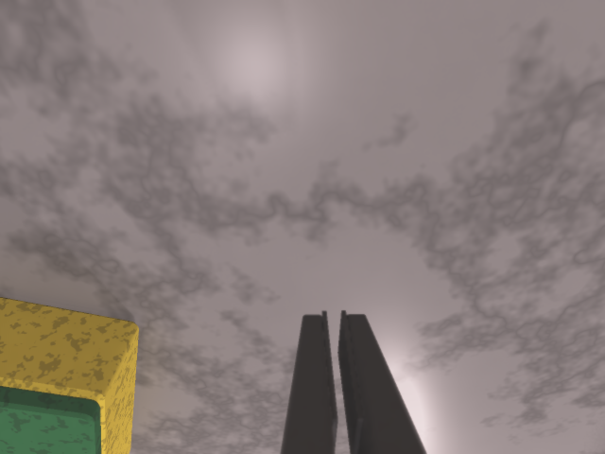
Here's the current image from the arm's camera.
Operator: Checking: how far is the sponge at (x=65, y=380) from my camera right now (millimetres)?
Robot: 110 mm.
Operator: Depth to pixel (x=575, y=260), please. I need it in millimetres.
Robot: 122 mm.
Operator: How far off is pixel (x=12, y=49) from whoever took this picture (millimetres)?
Robot: 85 mm.
Operator: Not the pixel distance, the real one: how far is pixel (x=401, y=224) from the sponge at (x=65, y=380) (millimetres)?
Robot: 118 mm.
Operator: What's the length of the vector from pixel (x=12, y=49) to pixel (x=346, y=266) (millimetres)?
Robot: 110 mm.
Operator: distance camera pixel (x=294, y=296)
I need it in millimetres.
Robot: 130 mm.
Operator: Depth estimate for pixel (x=246, y=225), please. I need it in millimetres.
Robot: 113 mm.
